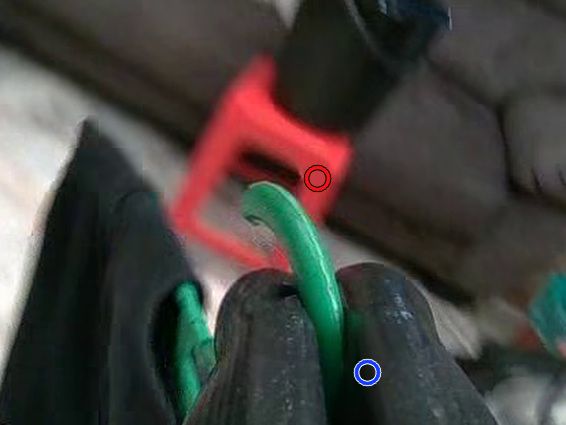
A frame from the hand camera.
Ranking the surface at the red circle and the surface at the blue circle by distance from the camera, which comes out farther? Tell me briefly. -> I'd go with the surface at the red circle.
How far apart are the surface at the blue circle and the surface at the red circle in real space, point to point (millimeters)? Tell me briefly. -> Roughly 1018 millimeters in a straight line.
